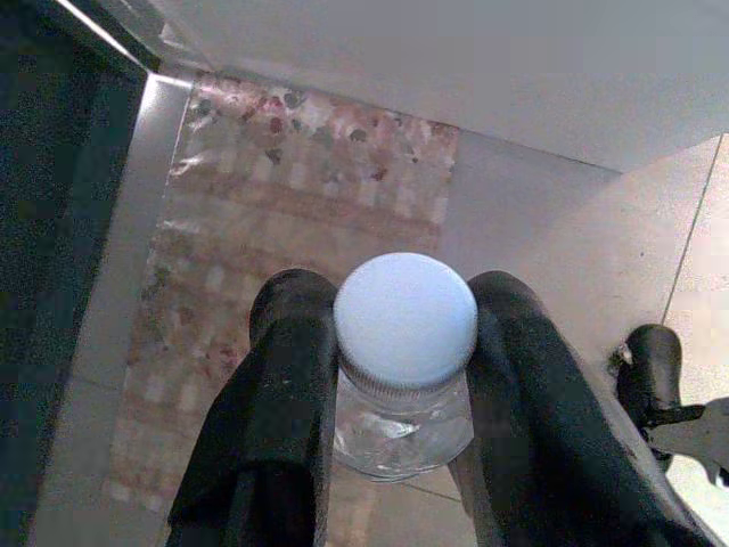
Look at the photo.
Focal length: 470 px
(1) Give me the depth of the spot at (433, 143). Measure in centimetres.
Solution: approximately 64 centimetres
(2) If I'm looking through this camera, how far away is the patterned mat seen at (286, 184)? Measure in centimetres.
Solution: approximately 66 centimetres
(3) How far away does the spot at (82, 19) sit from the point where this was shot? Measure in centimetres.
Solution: approximately 52 centimetres
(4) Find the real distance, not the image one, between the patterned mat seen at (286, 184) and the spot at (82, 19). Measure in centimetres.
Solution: approximately 30 centimetres
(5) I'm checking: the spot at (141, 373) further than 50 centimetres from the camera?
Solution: yes
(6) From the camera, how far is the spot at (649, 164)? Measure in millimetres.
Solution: approximately 621 millimetres
